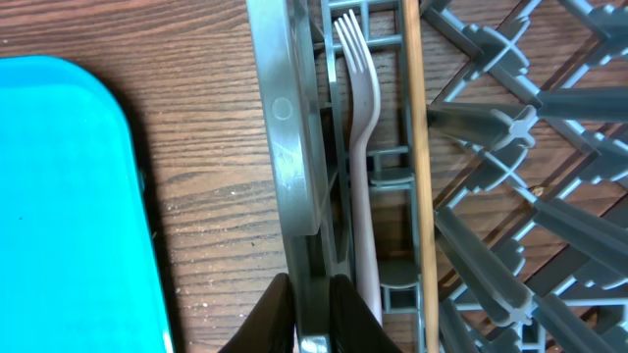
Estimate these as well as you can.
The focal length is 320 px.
Tell me how the hand must move, in its own frame, to be at the teal tray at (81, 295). Report lengths in metres. A rough figure will do.
0.16 metres left; 0.10 metres down; 0.09 metres forward
